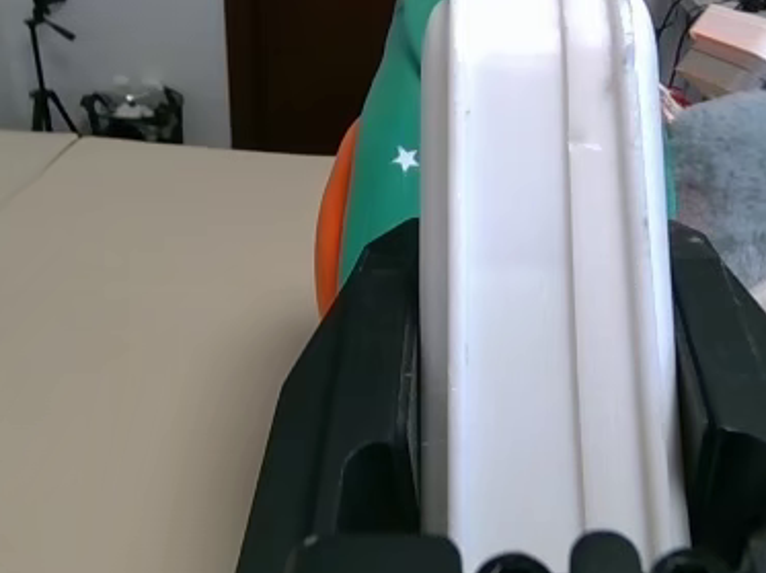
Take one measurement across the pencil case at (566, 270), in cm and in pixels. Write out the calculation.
Actual span ≈ 2.8 cm
Endpoints: (421, 278), (669, 265)
Span in the image = √((669 − 421)² + (278 − 265)²) = 248 px
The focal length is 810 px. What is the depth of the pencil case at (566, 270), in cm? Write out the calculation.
Depth = focal length × actual span ÷ span in the image = 810 × 2.8 ÷ 248 = 9.1 cm
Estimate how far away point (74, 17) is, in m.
2.162
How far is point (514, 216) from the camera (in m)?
0.093
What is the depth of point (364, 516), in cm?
7.6
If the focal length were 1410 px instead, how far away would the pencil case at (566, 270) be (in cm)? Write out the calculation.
Depth = focal length × actual span ÷ span in the image = 1410 × 2.8 ÷ 248 = 15.9 cm
